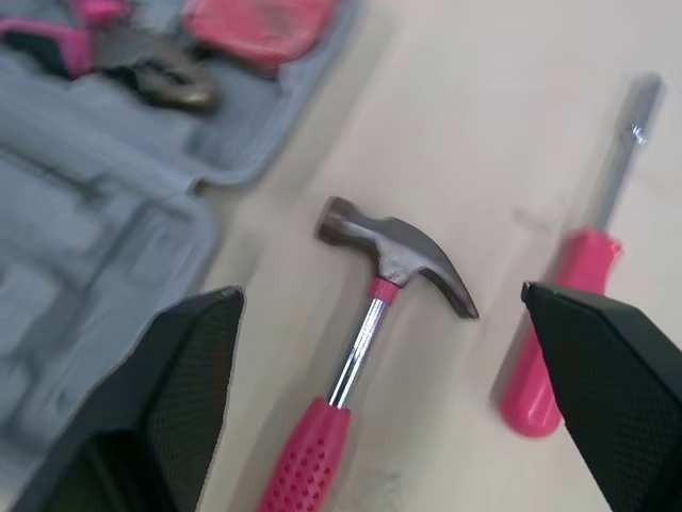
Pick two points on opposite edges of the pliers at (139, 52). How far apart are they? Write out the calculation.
Physical size: about 8.0 cm
Endpoints: (28, 19), (205, 73)
Size in the image = sqrt((205 - 28)^2 + (73 - 19)^2) = 185 px
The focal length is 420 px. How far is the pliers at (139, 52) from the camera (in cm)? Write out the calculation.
Distance from the camera = focal length * physical size / size in the image = 420 * 8.0 / 185 = 18.2 cm
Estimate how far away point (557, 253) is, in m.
0.176
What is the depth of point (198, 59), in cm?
17.8
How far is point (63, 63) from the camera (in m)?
0.168
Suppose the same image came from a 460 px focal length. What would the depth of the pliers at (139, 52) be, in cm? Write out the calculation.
Distance from the camera = focal length * physical size / size in the image = 460 * 8.0 / 185 = 19.9 cm
